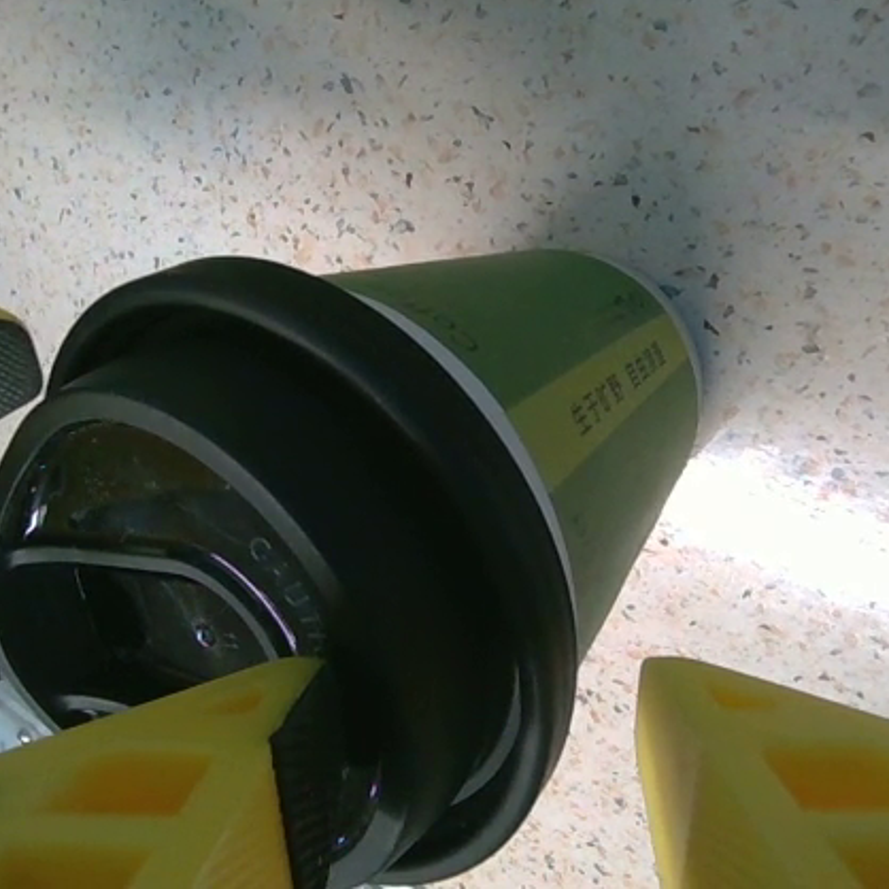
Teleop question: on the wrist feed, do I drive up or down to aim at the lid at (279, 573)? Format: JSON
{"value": "up"}
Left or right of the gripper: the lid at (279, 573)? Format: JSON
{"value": "left"}
